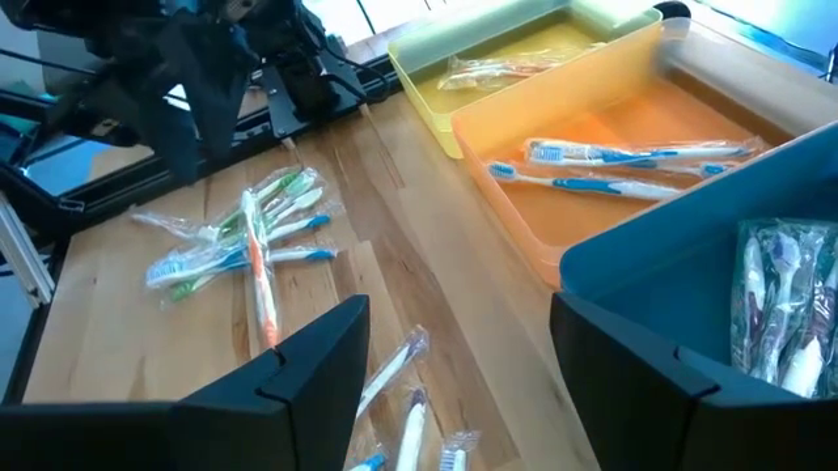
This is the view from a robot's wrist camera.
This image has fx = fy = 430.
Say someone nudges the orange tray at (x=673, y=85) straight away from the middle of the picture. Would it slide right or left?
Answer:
right
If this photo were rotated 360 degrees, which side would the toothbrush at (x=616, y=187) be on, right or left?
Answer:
right
